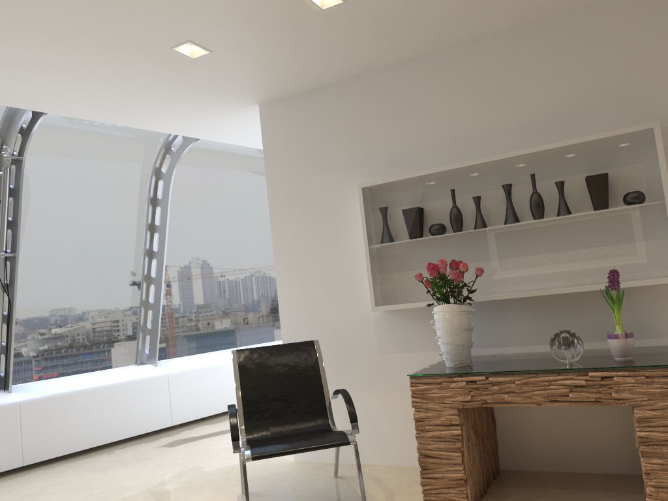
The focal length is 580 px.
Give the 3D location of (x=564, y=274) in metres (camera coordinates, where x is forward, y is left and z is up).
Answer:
(3.51, -1.40, -0.15)

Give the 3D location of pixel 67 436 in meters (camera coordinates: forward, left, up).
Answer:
(5.50, 2.53, -1.76)

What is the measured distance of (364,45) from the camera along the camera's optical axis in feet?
12.8

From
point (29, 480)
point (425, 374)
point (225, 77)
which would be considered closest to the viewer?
point (425, 374)

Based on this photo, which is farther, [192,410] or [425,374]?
[192,410]

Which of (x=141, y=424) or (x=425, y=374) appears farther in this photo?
(x=141, y=424)

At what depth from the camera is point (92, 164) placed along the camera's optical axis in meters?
5.92

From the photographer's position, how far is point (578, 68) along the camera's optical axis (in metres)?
3.66

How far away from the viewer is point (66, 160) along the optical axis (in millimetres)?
5711

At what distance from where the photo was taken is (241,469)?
3.75 m

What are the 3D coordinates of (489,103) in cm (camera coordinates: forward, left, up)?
(392, -105, 100)

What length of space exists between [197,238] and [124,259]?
98cm

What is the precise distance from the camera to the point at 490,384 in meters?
3.10

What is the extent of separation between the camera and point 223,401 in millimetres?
6890

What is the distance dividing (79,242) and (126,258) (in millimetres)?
571

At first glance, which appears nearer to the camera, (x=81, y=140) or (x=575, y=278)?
(x=575, y=278)

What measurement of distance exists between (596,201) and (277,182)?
94.4 inches

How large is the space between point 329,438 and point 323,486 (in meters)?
0.74

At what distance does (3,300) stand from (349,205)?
348cm

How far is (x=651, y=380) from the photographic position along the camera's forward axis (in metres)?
2.74

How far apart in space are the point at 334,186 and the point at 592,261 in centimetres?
193

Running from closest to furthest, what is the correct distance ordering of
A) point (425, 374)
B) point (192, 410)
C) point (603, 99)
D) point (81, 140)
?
point (425, 374) < point (603, 99) < point (81, 140) < point (192, 410)

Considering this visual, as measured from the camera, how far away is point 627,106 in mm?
3523
